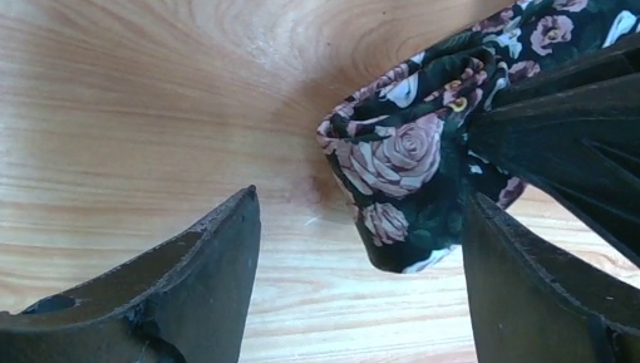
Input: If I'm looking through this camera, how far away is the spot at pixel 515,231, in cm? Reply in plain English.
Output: The estimated depth of the spot at pixel 515,231 from the camera is 11.0 centimetres.
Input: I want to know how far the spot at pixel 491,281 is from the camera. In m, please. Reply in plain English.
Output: Measured from the camera, the spot at pixel 491,281 is 0.111 metres away.
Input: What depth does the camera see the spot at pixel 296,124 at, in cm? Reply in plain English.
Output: Along the camera's viewing axis, the spot at pixel 296,124 is 17.1 centimetres out.
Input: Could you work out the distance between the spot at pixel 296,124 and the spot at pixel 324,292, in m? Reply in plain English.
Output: Measured point to point, the spot at pixel 296,124 and the spot at pixel 324,292 are 0.063 metres apart.
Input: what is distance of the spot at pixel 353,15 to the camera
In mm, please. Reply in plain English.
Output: Measured from the camera, the spot at pixel 353,15 is 167 millimetres away.
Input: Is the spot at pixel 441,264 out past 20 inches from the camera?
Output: no
